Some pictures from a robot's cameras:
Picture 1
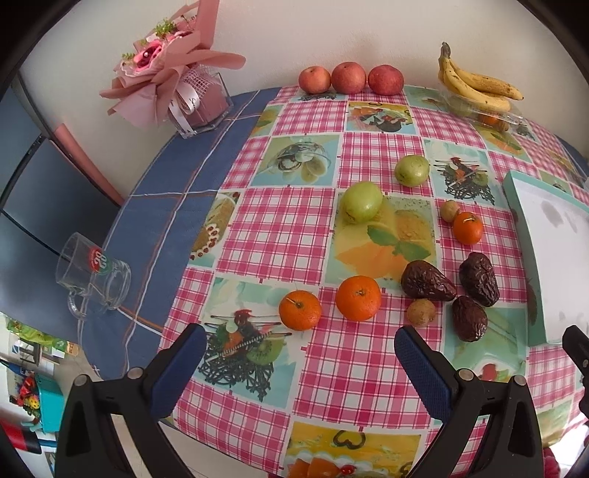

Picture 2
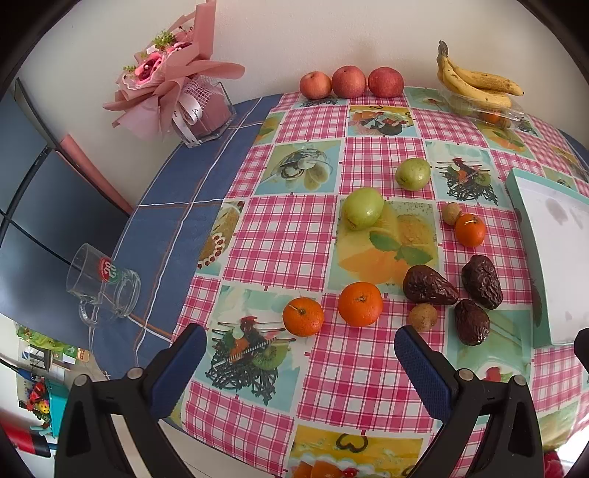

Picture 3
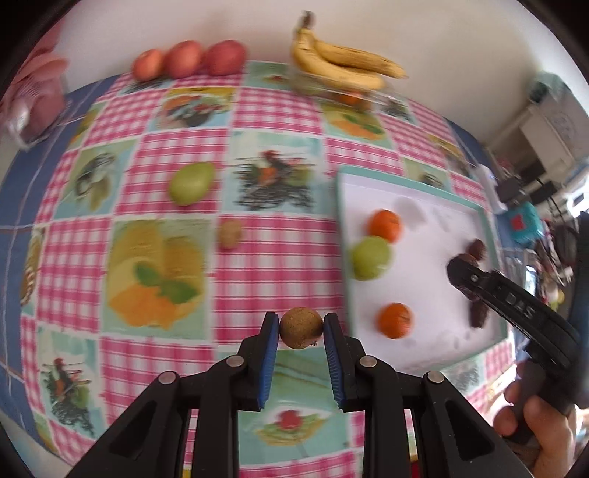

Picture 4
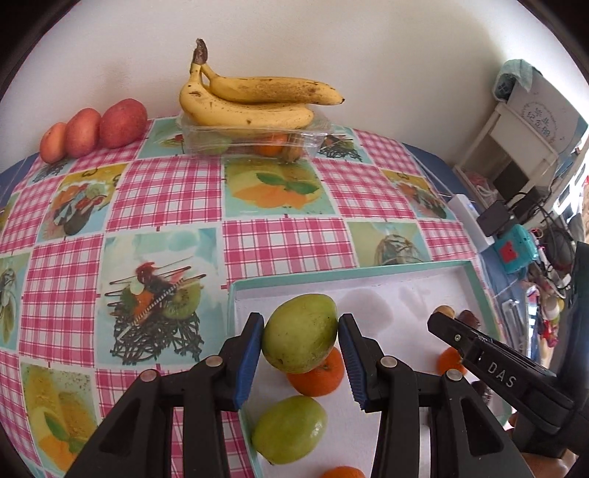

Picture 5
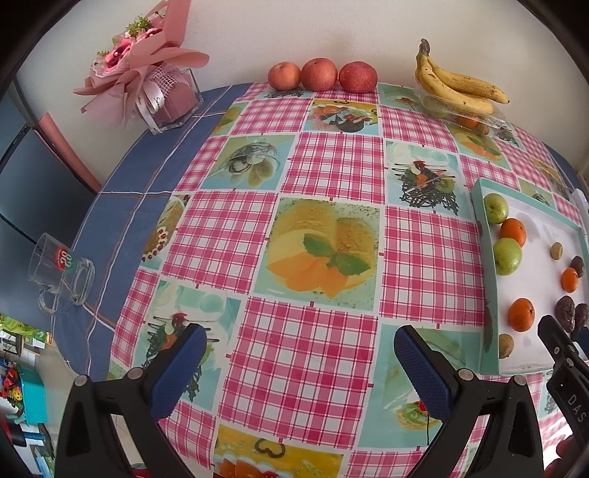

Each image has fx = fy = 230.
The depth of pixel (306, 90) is 14.9 inches.
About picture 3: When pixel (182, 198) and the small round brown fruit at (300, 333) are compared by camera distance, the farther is pixel (182, 198).
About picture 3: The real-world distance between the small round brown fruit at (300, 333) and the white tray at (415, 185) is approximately 9.9 inches.
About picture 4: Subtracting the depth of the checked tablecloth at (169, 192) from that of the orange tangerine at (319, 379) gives -2.9 inches.
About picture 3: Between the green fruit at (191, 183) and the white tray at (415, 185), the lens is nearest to the green fruit.
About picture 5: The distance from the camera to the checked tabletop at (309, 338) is 7.5 inches.
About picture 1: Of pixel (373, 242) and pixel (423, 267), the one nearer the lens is pixel (423, 267).
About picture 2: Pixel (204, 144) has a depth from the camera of 17.5 inches.
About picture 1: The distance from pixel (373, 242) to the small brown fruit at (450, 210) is 3.8 inches.
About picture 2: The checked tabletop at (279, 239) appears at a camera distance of 10.3 inches.
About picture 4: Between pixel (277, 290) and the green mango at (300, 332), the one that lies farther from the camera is pixel (277, 290).
